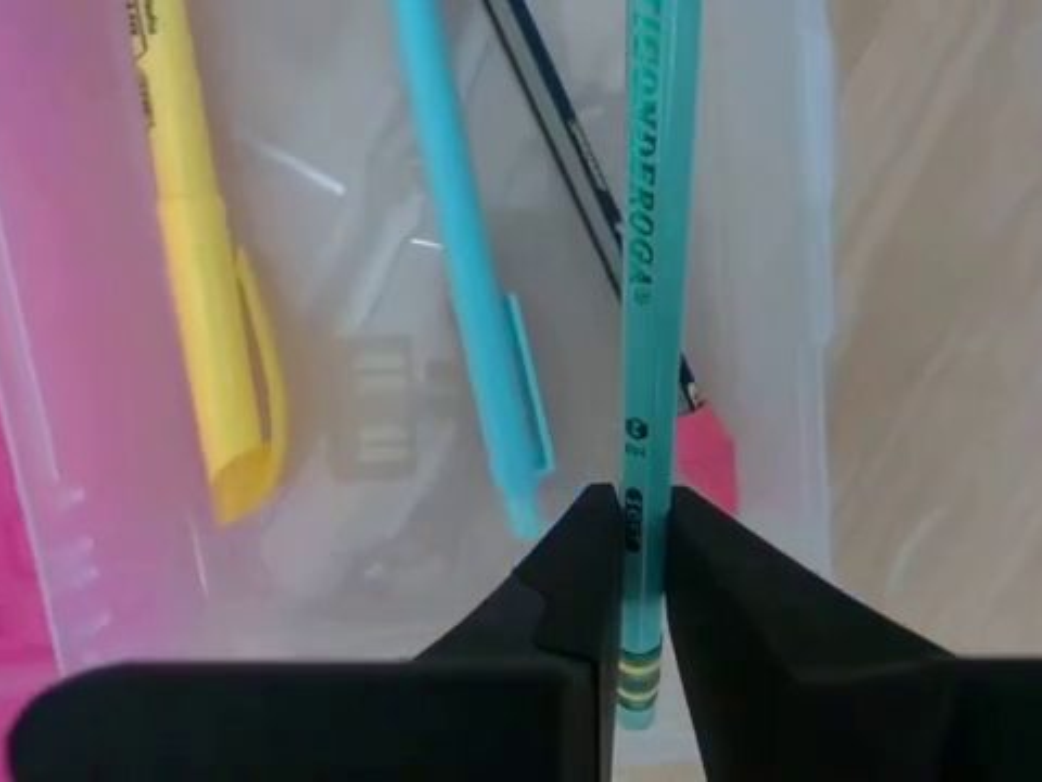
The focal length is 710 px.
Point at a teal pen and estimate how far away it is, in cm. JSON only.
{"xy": [513, 422], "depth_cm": 14.0}
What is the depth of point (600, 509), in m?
0.096
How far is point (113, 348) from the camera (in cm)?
14.0
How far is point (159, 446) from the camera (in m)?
0.143
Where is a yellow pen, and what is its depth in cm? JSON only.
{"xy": [209, 268], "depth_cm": 12.8}
